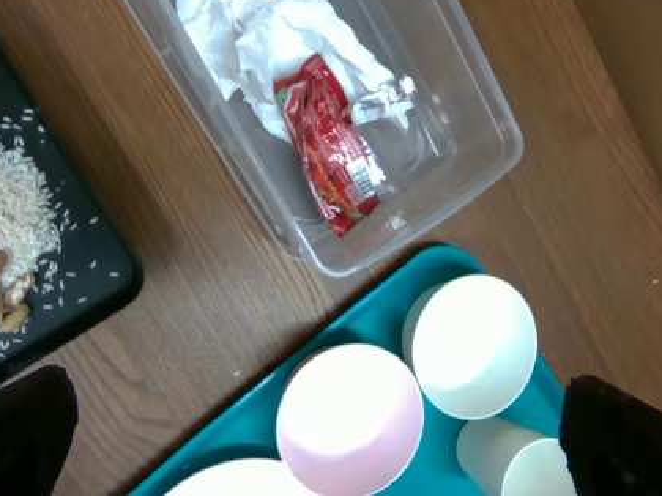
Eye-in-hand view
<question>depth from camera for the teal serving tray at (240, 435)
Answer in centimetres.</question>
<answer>41.4</answer>
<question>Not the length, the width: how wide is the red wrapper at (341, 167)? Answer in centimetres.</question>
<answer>5.1</answer>
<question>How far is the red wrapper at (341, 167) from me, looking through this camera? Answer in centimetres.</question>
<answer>41.0</answer>
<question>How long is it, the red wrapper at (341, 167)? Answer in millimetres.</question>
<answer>125</answer>
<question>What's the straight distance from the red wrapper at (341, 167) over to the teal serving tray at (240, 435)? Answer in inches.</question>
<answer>9.1</answer>
